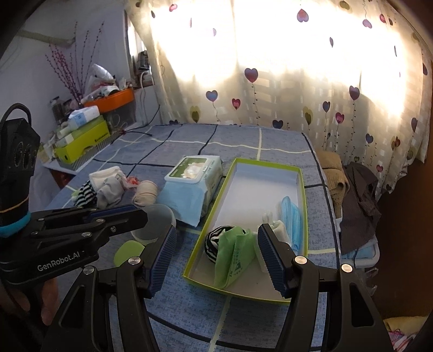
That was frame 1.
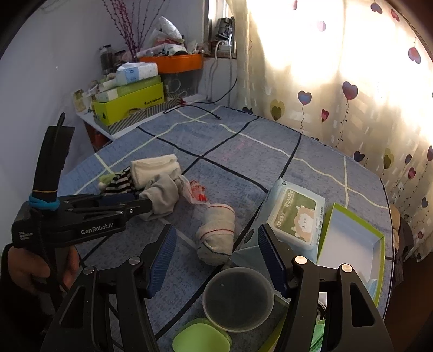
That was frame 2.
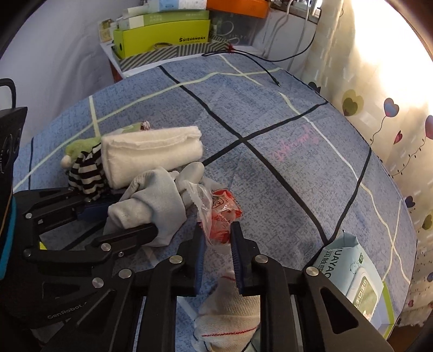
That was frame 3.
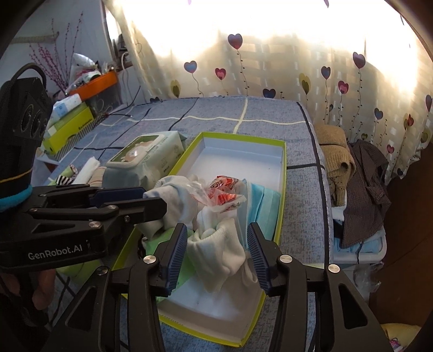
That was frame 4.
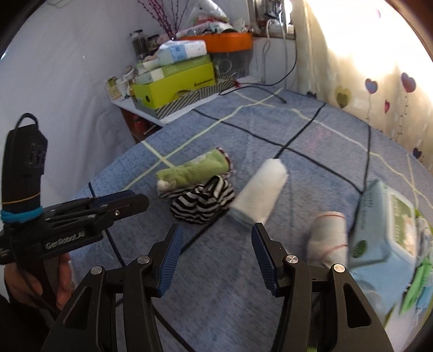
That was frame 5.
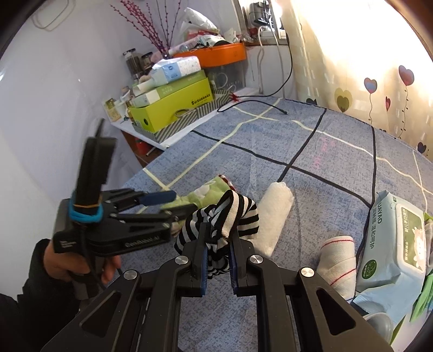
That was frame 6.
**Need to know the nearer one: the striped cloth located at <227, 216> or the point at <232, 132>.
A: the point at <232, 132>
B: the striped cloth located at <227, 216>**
B

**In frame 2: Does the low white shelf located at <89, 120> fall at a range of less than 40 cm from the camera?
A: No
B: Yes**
A

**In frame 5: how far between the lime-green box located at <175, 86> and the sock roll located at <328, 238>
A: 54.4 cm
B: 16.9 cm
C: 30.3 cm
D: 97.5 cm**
A

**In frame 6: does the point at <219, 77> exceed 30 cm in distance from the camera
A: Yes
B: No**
A

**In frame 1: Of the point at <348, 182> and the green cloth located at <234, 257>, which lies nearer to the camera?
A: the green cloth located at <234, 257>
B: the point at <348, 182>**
A

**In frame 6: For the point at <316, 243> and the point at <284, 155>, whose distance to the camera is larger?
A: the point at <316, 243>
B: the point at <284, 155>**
B

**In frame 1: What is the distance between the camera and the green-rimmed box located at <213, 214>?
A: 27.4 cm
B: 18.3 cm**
A

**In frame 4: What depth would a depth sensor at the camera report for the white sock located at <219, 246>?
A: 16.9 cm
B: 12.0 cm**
B

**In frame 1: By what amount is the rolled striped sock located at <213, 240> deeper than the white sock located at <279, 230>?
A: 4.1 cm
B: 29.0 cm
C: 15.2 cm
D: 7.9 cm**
A

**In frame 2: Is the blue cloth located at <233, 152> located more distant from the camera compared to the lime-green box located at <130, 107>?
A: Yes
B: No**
B

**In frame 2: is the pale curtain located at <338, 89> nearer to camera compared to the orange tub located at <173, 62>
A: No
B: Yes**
B

